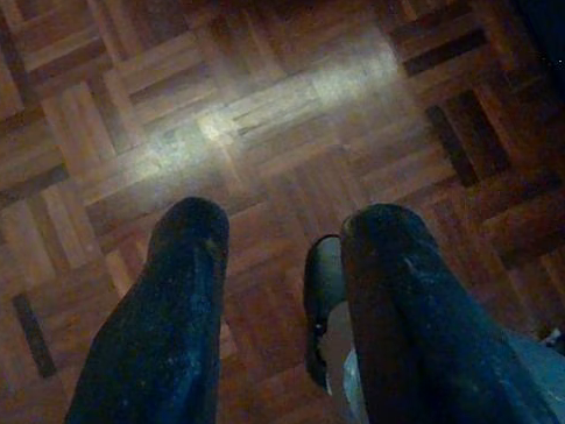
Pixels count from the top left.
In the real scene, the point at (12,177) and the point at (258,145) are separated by 35.4 cm, point to point.
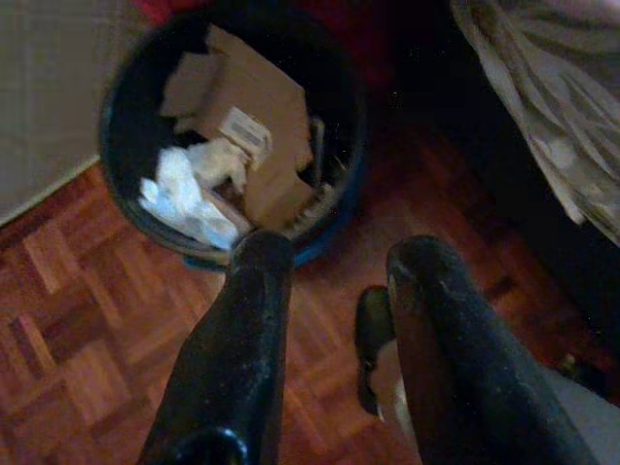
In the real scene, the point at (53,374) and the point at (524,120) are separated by 81.7 cm, point to point.
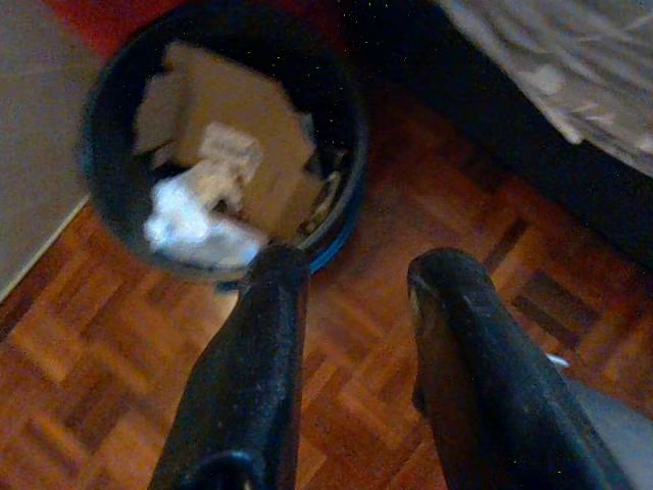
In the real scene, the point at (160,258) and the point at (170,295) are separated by 28.4 cm, point to point.
